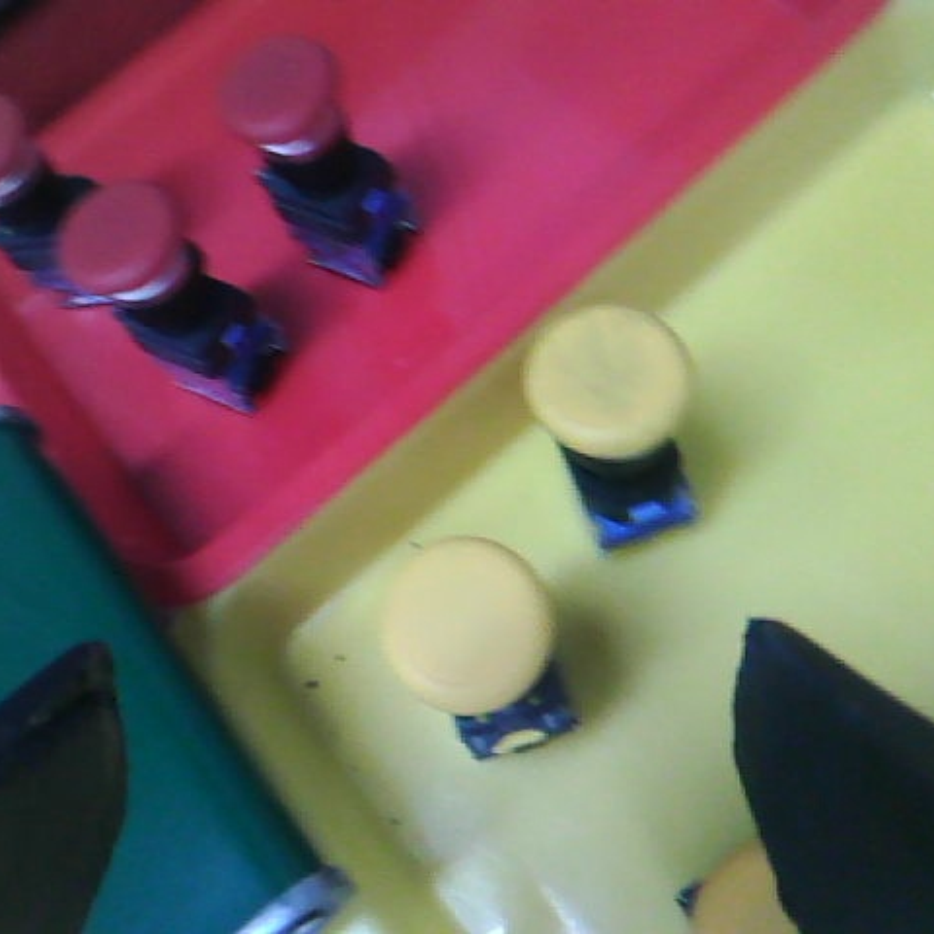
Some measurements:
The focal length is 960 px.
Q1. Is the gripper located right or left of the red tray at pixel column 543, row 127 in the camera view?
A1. Left.

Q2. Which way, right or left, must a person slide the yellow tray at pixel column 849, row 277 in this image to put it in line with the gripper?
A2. Left.

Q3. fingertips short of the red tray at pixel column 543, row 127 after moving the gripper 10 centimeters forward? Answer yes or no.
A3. Yes.

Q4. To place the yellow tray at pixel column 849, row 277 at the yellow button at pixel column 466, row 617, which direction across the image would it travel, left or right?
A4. Left.

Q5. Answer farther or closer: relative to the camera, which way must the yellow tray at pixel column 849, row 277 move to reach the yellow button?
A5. Closer.

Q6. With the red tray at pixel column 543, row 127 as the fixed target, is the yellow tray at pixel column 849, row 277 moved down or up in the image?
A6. Up.

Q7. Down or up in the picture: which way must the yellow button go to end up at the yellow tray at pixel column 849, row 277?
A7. Up.

